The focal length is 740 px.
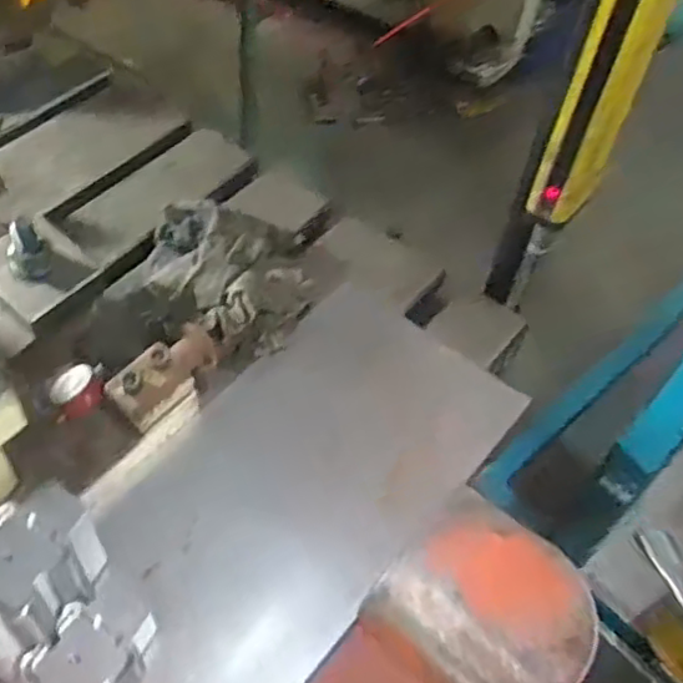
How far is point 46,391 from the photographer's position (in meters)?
0.56

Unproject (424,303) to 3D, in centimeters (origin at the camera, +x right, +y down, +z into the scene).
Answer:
(7.5, -3.9, 73.5)

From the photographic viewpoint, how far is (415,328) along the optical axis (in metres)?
0.71

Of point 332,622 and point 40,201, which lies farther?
point 40,201

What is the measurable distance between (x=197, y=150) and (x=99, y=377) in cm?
30.6

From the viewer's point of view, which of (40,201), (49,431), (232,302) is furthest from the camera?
(40,201)

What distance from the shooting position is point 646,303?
1406 millimetres

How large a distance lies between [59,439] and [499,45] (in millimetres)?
2033

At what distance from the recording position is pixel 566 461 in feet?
4.23

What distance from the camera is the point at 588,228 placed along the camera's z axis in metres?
1.42

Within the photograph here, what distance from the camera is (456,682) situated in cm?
52.2

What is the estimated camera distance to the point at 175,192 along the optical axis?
28.95 inches

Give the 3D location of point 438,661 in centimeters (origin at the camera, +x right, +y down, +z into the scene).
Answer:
(5.9, 20.8, 52.7)

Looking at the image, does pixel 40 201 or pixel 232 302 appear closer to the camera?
pixel 232 302

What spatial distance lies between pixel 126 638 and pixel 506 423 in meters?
0.34

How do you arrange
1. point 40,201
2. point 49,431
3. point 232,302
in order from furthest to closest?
point 40,201 → point 232,302 → point 49,431

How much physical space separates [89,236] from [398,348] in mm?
324

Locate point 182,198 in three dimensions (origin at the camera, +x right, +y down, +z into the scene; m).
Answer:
(-0.162, -0.145, 0.730)

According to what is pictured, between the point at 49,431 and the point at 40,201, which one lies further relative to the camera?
the point at 40,201

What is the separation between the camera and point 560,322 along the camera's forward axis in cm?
156.0

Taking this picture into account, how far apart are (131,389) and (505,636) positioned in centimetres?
30.6

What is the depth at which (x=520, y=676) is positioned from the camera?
1.688ft

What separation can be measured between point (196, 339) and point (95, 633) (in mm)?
228
